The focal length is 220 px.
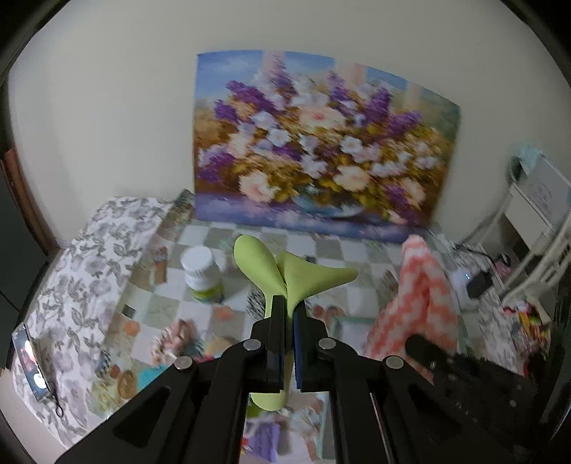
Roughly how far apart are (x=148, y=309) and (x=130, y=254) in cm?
16.8

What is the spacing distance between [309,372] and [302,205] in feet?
1.435

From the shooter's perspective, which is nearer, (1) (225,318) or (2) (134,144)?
(1) (225,318)

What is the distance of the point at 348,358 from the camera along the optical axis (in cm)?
7.0

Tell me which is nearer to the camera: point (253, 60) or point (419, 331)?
point (419, 331)

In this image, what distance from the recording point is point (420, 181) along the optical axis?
43.0cm

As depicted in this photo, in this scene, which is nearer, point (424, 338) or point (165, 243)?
point (424, 338)

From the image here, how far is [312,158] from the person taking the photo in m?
0.426

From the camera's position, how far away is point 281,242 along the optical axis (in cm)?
48.6

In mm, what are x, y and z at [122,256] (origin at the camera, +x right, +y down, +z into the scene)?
(-377, 27, 410)

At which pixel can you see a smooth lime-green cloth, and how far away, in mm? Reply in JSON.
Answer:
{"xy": [285, 275], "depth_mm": 134}

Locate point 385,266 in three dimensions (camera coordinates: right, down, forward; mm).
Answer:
(232, 49, 461)

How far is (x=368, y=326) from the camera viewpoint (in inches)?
13.99

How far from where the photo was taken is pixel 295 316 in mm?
103

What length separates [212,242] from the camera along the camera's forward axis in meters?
0.469

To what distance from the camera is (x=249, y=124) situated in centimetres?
38.9

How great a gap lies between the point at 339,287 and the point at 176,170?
1.678ft

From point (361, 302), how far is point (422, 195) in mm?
302
